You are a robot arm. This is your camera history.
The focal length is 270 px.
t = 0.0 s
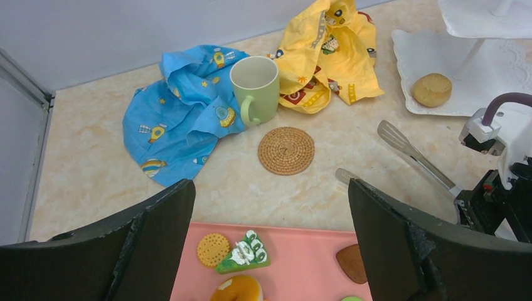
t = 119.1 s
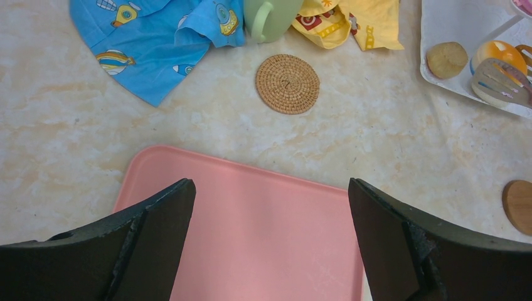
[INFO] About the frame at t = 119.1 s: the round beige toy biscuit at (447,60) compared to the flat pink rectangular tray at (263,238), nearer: The flat pink rectangular tray
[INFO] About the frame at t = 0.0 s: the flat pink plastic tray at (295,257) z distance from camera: 37.8 cm
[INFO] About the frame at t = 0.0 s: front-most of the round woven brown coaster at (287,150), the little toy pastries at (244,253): The little toy pastries
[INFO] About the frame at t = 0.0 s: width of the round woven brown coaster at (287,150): 9.8 cm
